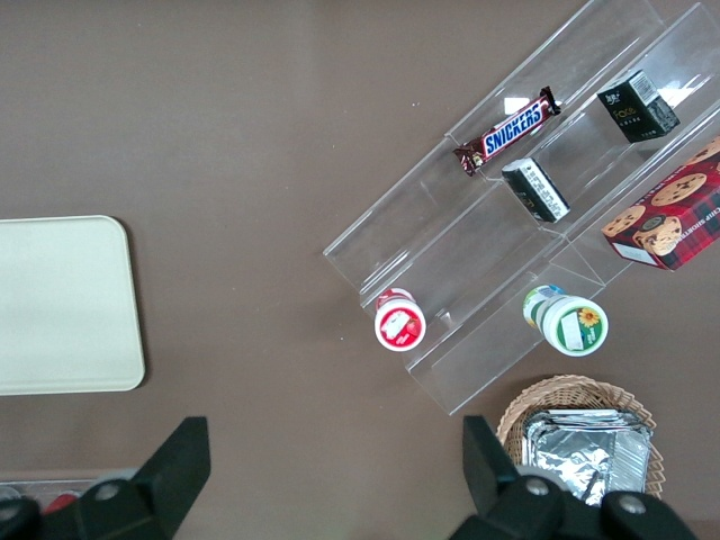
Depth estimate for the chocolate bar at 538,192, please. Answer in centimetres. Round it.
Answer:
43 centimetres.
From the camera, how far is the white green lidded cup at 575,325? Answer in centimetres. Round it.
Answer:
38 centimetres.
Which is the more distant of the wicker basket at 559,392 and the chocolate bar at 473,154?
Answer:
The wicker basket.
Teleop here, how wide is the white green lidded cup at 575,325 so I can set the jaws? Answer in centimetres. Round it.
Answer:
5 centimetres.
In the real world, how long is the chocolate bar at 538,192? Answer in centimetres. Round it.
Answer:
7 centimetres.
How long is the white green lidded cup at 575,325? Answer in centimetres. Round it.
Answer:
9 centimetres.
